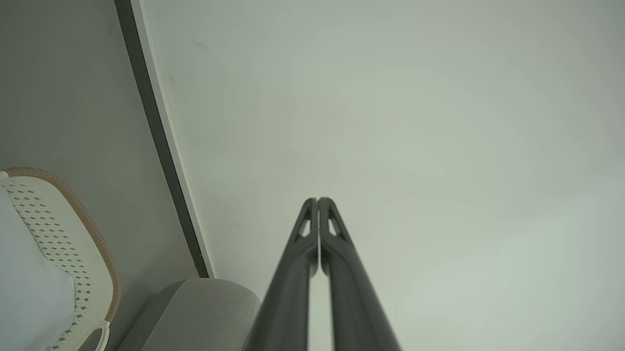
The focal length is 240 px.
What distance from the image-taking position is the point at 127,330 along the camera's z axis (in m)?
0.60

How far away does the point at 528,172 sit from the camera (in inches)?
26.88

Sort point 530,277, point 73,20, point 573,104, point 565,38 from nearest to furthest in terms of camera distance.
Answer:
point 73,20 → point 565,38 → point 573,104 → point 530,277

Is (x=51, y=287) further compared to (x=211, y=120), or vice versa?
(x=211, y=120)

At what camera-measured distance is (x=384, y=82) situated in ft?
1.95

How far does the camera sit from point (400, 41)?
1.801ft

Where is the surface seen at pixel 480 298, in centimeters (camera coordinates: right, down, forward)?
(69.7, 46.8, 96.8)

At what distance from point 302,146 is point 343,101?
0.17 m

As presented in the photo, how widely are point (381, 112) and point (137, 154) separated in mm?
665

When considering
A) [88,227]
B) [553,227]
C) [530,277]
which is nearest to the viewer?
[88,227]

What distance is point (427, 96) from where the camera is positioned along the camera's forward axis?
605mm

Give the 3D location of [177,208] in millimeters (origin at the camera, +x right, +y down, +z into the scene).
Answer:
(-466, 78, 808)

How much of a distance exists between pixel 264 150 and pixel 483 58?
1.978 ft

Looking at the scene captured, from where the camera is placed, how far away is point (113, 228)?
566mm

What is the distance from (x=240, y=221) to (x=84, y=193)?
0.43 m

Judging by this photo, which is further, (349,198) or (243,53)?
(349,198)

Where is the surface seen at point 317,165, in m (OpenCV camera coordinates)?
(0.013, -0.063, 0.711)

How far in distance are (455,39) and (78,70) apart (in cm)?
82.2

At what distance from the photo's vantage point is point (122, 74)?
1.873 ft

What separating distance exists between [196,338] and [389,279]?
69.3 centimetres

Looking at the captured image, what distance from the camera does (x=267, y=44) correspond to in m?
0.56

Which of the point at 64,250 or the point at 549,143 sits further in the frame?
the point at 549,143

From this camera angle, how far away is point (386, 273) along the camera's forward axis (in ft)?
3.02
